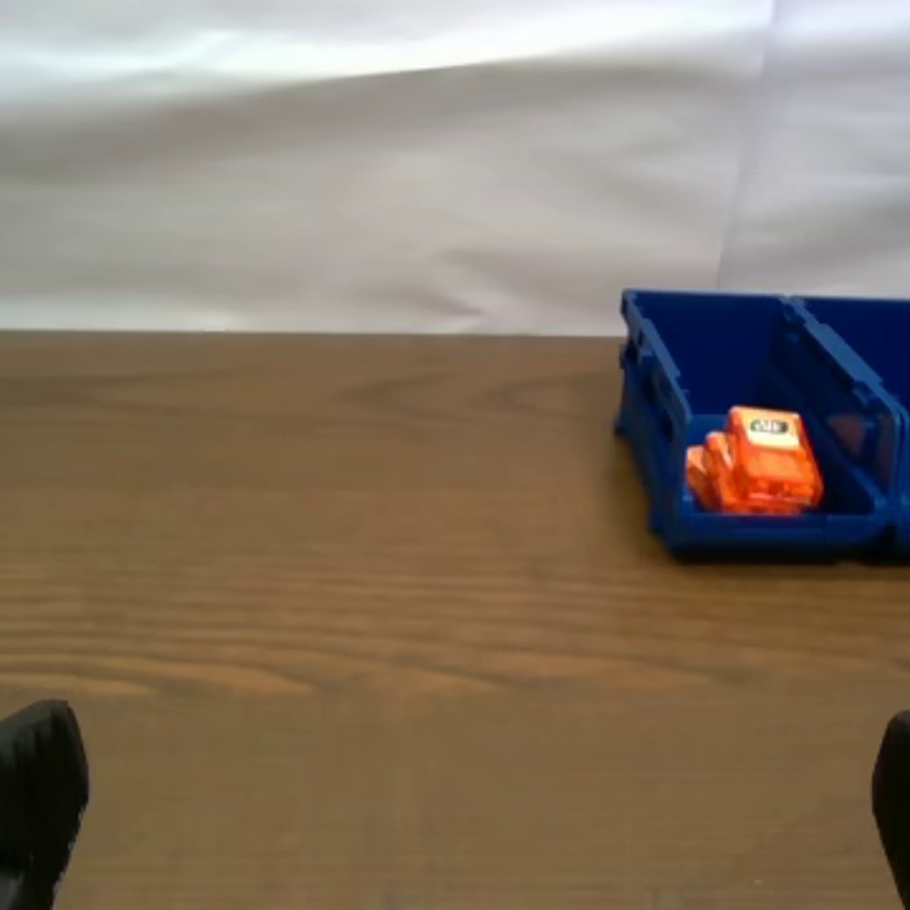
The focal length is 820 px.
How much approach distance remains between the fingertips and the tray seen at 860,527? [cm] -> around 25.7 cm
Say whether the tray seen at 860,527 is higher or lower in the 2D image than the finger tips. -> higher
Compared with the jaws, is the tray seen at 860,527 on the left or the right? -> right
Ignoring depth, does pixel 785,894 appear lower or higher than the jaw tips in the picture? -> lower
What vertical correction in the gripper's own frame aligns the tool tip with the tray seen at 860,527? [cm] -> 12.0 cm down
